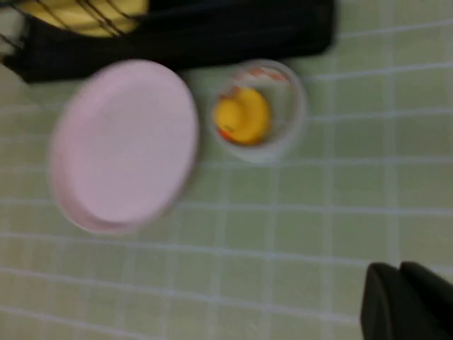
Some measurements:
### If a lid made to fit the pink plate at (124,141) were put over the yellow duck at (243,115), would it be too small?
no

### If the robot turns its camera a little to the left, does the pink plate at (124,141) move toward the middle of the view?
yes

### False or true: the pink plate at (124,141) is not smaller than the yellow duck in real life?
true

